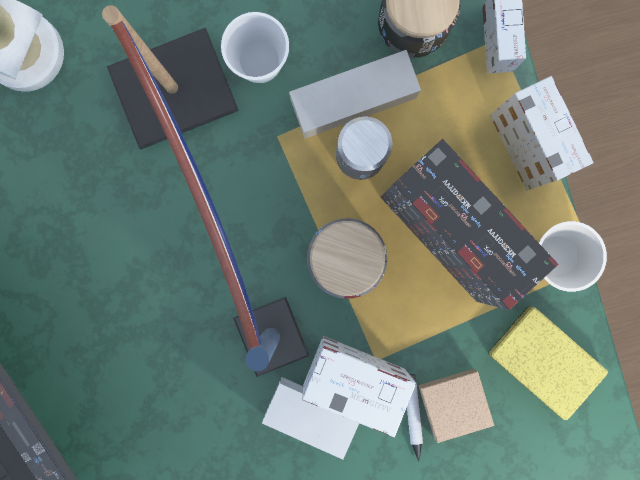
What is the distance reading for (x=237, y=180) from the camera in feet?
4.268

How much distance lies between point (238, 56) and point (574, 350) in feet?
1.553

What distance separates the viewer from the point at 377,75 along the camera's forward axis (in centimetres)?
123.9

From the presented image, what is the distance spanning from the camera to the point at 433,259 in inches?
51.14

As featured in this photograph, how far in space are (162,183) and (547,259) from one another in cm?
44.3

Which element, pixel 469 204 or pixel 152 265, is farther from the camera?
pixel 152 265

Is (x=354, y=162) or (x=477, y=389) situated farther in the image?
(x=477, y=389)

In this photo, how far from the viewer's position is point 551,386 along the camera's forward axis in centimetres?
126.8

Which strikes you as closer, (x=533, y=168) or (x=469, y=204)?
(x=469, y=204)

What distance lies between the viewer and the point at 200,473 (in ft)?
4.249

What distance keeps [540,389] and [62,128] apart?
0.581m

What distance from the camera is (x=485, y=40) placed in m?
1.297

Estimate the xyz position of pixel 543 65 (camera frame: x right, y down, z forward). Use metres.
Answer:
(0.357, -0.279, 1.927)

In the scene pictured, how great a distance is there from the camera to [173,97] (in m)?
1.287

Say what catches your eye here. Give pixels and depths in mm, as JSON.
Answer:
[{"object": "jar", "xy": [347, 258], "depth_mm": 1174}, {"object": "box", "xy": [540, 135], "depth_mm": 1133}]

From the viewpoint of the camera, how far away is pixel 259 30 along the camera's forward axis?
4.141 feet

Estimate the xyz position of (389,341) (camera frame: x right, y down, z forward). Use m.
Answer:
(0.075, 0.109, 1.297)

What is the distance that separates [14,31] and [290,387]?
17.58 inches
